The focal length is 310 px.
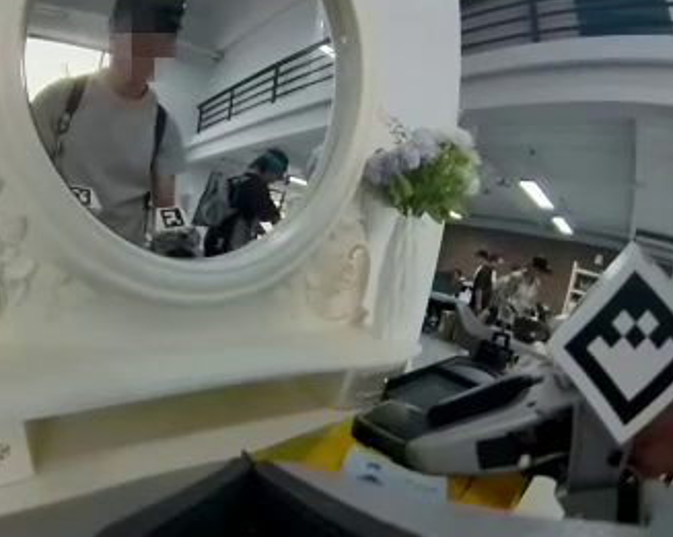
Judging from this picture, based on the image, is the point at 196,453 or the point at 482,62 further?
the point at 482,62

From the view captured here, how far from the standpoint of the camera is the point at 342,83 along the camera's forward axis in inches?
19.70

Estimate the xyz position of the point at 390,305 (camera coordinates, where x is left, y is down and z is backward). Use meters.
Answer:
(-0.093, 0.062, -0.542)

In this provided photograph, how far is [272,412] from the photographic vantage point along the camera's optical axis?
0.388 meters

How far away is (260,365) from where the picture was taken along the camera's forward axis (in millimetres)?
326

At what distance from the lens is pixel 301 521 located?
6.8 cm

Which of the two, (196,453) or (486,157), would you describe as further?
(486,157)

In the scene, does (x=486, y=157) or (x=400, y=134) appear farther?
(x=486, y=157)

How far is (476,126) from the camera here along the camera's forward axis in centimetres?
313.5

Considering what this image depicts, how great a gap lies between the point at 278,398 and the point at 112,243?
311 millimetres

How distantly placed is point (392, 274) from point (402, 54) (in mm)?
438

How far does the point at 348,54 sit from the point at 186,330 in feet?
1.658

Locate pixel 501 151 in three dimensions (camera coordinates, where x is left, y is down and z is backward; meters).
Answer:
(-2.048, -1.440, -3.748)

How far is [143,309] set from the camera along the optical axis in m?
0.306

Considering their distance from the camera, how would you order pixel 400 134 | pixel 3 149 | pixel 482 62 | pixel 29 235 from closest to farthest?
1. pixel 3 149
2. pixel 29 235
3. pixel 400 134
4. pixel 482 62

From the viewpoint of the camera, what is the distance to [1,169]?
176mm

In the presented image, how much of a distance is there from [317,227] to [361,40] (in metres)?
0.326

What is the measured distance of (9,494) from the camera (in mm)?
119

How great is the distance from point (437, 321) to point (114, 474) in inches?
226.28

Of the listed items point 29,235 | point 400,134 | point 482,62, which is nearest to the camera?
point 29,235

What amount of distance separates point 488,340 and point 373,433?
1.991 meters

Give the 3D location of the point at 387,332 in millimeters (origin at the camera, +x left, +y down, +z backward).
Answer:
(-91, 109, -544)

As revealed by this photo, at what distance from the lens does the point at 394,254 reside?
0.541 metres
